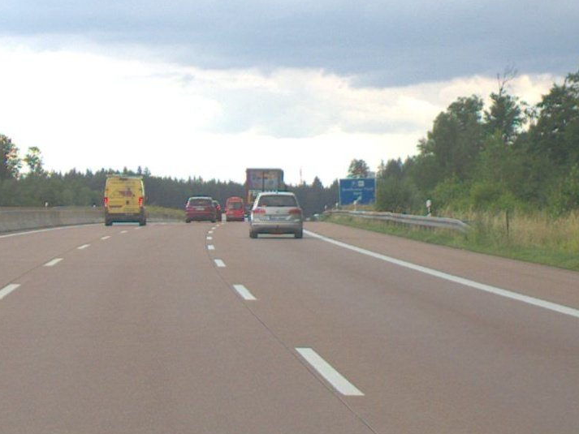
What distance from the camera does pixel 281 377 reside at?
22103 millimetres

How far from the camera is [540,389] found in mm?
20912

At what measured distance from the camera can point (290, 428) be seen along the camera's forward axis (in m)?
17.5

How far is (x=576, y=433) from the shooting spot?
17518 mm

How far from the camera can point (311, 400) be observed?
19680mm

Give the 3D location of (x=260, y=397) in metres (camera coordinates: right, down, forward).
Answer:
(-0.21, 1.29, 20.00)

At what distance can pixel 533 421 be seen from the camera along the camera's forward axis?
59.6 feet

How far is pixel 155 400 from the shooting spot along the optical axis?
19509mm

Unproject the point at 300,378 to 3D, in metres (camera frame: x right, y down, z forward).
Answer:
(0.09, 1.27, 22.13)

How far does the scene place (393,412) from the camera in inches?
743

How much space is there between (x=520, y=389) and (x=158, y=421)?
13.1ft

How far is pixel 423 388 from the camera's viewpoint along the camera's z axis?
20873 millimetres

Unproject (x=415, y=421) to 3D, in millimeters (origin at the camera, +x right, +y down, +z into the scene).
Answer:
(811, 1314, 18081)
